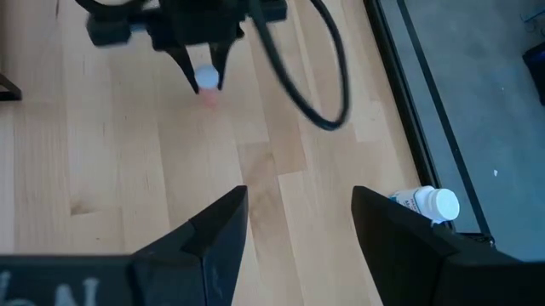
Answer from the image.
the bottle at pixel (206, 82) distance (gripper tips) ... 23cm.
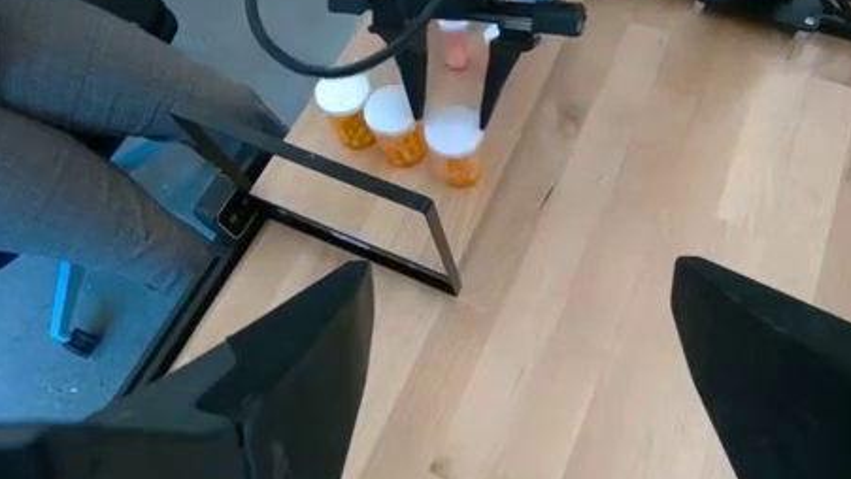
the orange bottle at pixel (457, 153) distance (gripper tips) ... 37cm.
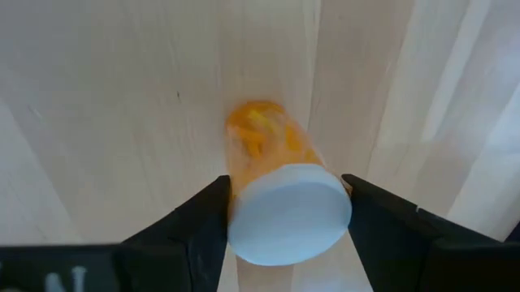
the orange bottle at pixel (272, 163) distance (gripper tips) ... 2cm.
